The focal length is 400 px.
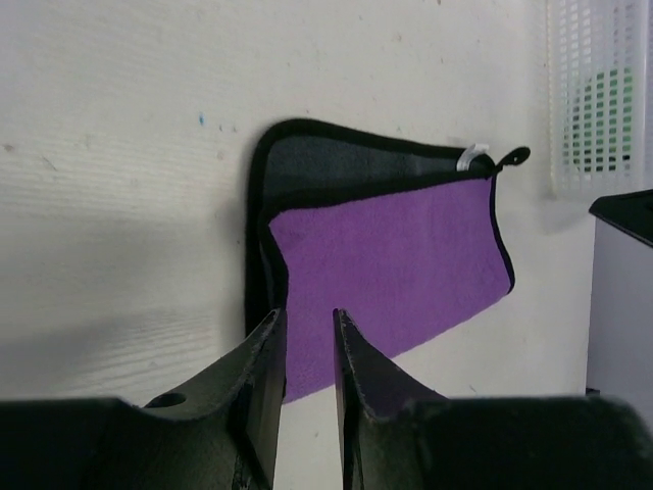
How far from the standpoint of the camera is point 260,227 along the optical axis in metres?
0.206

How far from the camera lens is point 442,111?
34.1cm

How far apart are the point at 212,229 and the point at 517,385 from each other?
0.449 m

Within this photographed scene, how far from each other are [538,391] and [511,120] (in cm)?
36.7

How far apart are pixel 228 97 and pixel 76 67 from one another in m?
0.067

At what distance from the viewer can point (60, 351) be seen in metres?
0.158

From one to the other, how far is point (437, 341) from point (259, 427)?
0.298 metres

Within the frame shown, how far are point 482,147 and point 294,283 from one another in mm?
224

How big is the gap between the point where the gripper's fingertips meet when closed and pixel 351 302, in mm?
122

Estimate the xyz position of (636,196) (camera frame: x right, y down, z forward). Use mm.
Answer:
(245, -42, 318)

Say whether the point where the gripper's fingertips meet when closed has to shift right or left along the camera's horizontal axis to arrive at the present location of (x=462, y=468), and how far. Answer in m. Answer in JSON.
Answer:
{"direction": "right", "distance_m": 0.018}

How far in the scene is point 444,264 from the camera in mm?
348

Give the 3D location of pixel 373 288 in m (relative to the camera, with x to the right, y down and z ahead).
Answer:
(0.029, 0.029, 0.284)

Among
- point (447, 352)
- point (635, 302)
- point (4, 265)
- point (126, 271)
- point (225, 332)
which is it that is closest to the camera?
point (4, 265)

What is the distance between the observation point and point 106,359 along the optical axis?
0.169m

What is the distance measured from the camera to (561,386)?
0.620 m

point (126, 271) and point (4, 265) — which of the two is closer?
point (4, 265)

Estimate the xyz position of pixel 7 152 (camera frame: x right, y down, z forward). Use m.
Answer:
(-0.119, -0.035, 0.143)

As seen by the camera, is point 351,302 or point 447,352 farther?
point 447,352

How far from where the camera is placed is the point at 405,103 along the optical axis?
0.305 meters

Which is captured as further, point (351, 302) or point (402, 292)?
point (402, 292)

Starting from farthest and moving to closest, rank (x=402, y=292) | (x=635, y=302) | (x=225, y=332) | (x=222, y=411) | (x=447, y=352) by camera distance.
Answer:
(x=635, y=302), (x=447, y=352), (x=402, y=292), (x=225, y=332), (x=222, y=411)

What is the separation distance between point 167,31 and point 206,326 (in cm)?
14.1

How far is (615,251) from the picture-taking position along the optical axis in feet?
2.378

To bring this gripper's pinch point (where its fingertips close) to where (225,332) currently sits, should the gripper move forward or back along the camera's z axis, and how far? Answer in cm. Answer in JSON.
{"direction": "forward", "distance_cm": 6.0}

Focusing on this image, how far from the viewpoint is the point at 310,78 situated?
239 mm

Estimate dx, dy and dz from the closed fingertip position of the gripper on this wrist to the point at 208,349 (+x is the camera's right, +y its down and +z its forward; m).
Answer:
(-0.055, 0.027, 0.054)
